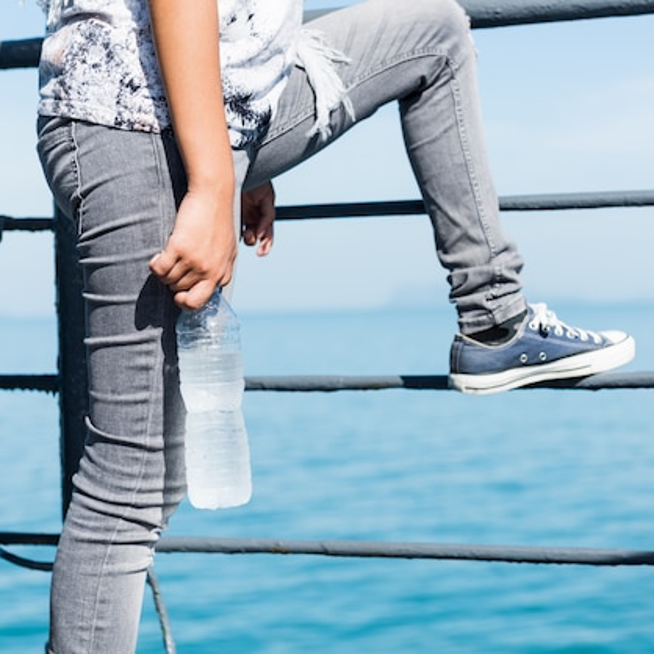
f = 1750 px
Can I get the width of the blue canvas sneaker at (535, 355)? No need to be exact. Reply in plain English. Looks like 0.1 m.
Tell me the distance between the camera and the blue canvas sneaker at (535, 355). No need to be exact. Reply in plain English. It's roughly 2.3 m from the lens.
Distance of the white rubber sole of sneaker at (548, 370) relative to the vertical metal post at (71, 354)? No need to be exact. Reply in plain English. Roughly 0.7 m.
